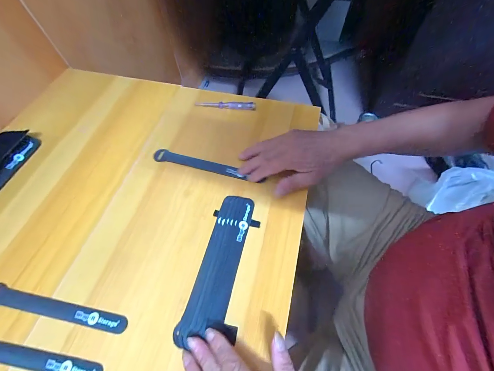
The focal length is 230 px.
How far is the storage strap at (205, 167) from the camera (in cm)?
39.6
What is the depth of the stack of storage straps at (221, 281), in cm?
31.8
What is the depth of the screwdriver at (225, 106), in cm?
46.3
